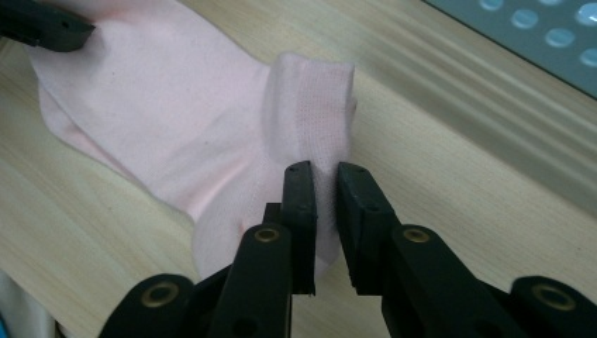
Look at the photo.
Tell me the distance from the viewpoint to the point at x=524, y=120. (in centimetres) about 14 centimetres
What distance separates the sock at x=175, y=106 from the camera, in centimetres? about 15 centimetres
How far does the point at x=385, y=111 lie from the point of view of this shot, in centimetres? about 15 centimetres
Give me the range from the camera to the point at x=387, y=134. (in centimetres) about 15 centimetres
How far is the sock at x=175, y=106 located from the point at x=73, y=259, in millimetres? about 95 millimetres
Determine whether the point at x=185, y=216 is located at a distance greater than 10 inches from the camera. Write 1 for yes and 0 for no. 0
